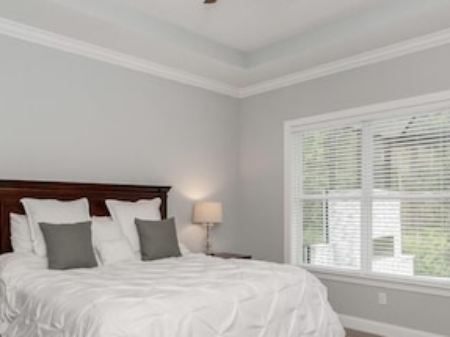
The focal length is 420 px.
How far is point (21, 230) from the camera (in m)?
3.35
